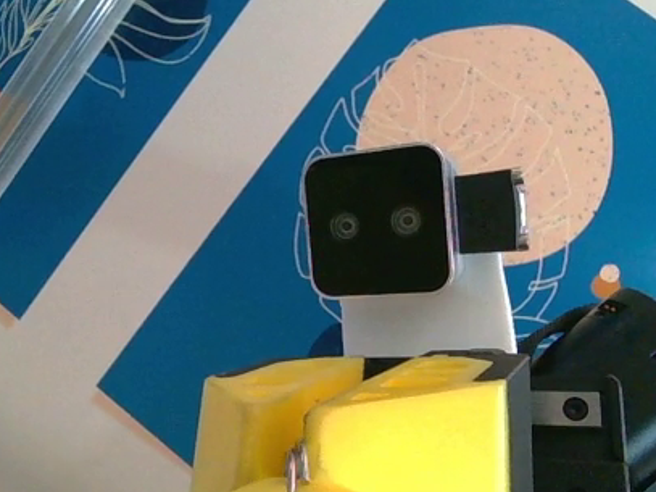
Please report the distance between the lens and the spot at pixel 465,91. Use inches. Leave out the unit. 24.5
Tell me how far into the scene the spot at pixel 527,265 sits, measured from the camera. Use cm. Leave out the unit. 61.2
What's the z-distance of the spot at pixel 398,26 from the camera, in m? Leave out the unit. 0.631
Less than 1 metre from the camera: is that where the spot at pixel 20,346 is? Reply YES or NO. YES
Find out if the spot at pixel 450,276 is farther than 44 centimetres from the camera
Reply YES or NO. NO
